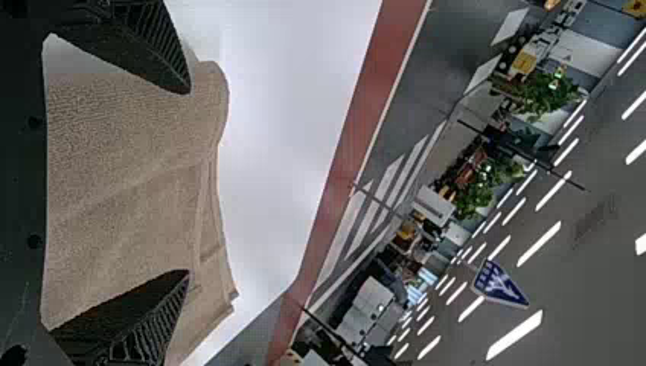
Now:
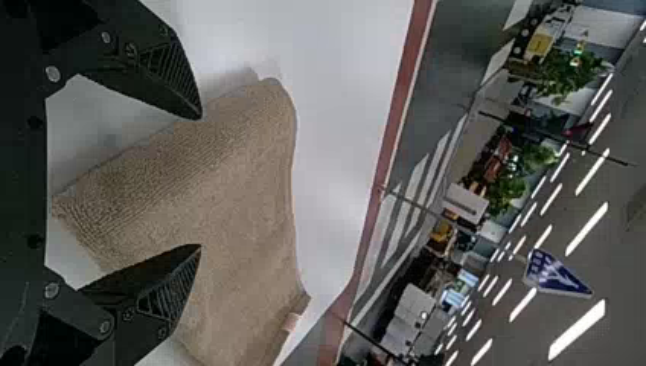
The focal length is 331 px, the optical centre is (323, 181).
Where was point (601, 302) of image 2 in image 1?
[538, 312]
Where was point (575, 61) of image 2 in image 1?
[553, 84]
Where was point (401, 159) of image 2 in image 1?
[376, 157]
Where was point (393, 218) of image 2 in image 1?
[361, 214]
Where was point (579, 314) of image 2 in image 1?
[519, 321]
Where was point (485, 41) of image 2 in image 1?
[473, 52]
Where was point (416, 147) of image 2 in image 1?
[392, 146]
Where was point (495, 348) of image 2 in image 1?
[442, 345]
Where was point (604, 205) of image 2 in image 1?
[557, 223]
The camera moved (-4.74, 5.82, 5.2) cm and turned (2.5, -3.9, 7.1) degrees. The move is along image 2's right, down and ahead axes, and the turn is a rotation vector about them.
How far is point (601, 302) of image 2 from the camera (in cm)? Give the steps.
Match in image 1: (538, 312)
Lens distortion: small
Corrected for the turn = (538, 312) rotated by (-2.5, 3.9, -7.1) degrees = (593, 305)
Shift in x = 593 − 601 = -8 px, too small to triangulate
Depth ≈ 409.8 cm
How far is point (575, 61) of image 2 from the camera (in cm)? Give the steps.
Match in image 1: (553, 84)
Lens distortion: small
Corrected for the turn = (553, 84) rotated by (-2.5, 3.9, -7.1) degrees = (571, 65)
Shift in x = 571 − 575 = -4 px, too small to triangulate
Depth ≈ 745.1 cm
